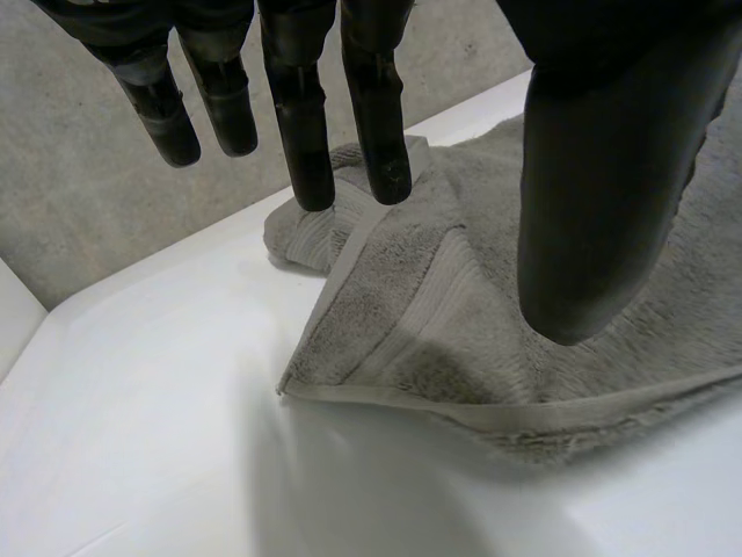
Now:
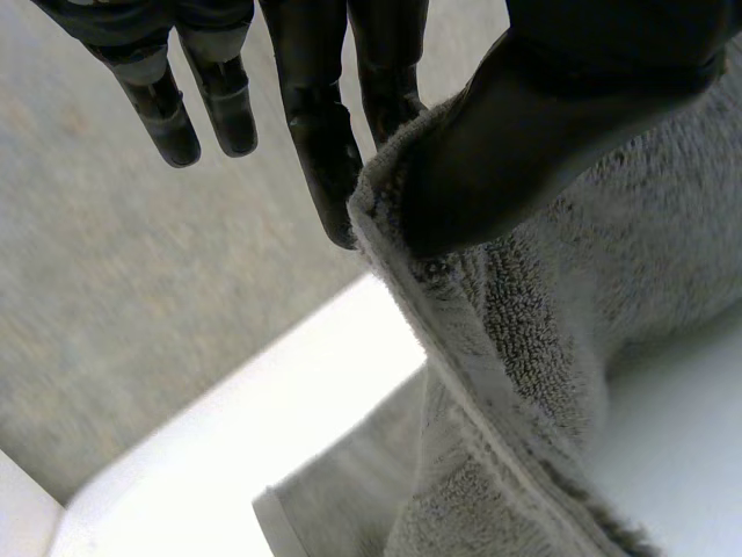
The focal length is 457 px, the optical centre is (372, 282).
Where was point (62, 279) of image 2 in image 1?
[54, 86]
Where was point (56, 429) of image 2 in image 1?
[43, 239]
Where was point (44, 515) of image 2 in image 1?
[29, 312]
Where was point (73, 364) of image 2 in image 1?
[63, 179]
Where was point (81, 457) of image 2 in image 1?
[67, 271]
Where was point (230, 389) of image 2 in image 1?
[213, 232]
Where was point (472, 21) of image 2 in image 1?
out of view
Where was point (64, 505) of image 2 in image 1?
[48, 309]
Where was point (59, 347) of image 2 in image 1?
[49, 158]
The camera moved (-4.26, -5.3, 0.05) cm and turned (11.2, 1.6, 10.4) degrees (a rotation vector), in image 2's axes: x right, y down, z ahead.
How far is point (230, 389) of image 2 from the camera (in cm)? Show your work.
Same point in image 1: (213, 232)
Lens distortion: small
Without the rotation = (213, 232) rotated by (-11.2, -1.6, -10.4) degrees = (200, 352)
Disparity in y = 352 - 389 = -37 px
Pixels from centre = 352 - 282 = 70 px
Depth = (focal length * move down - pixels from centre * move ahead) / disparity = (457 * (-5.3) - 70 * 0.05) / (-37) = (-2422.1 - 3.5) / (-37) = -2425.6 / (-37) = 65.6 cm
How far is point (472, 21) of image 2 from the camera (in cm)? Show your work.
Same point in image 1: out of view, so can't triangulate
Estimated depth ≈ 82.8 cm
